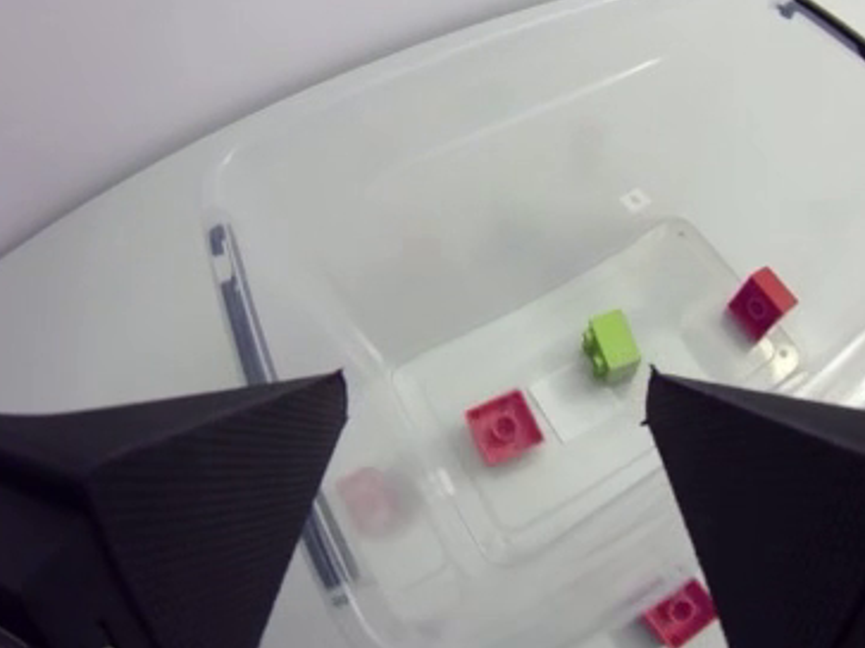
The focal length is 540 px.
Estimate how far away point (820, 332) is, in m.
0.305
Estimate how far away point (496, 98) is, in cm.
22.2
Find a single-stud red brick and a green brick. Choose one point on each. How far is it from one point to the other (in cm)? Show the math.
Single-stud red brick: at (503, 425), depth ≈ 27.1 cm
Green brick: at (608, 346), depth ≈ 27.8 cm
Offset across the image ≈ 6.9 cm
Depth offset = 27.8 - 27.1 = 0.7 cm
Straight-line distance = √(offset across the image² + depth offset²) = √(6.9² + 0.7²) = 6.9 cm
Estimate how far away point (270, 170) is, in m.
0.188
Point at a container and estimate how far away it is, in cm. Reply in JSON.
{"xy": [642, 141], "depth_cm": 28.7}
